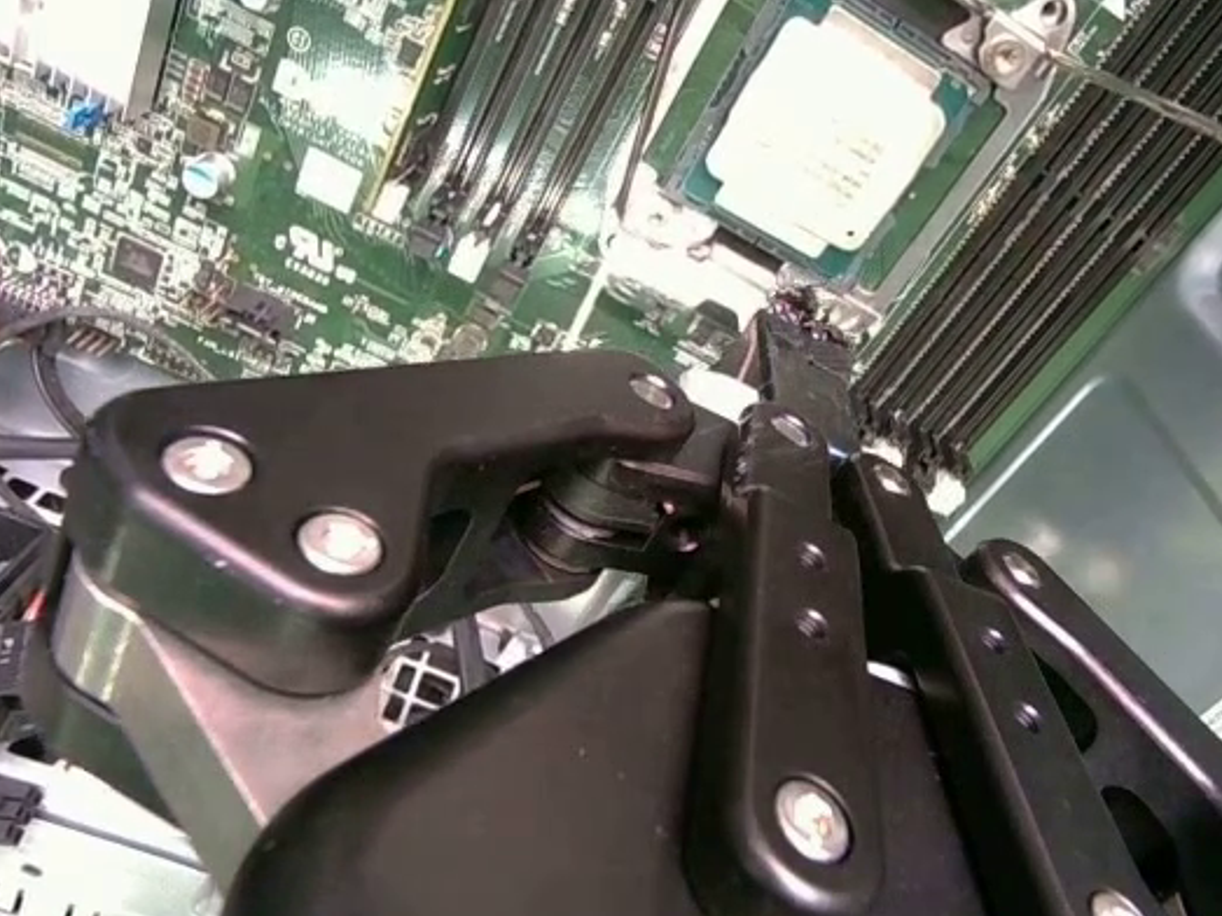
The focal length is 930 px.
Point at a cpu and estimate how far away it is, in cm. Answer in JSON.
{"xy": [842, 120], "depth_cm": 20.1}
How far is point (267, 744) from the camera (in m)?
0.06
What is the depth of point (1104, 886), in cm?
6.9
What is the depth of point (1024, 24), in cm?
19.6
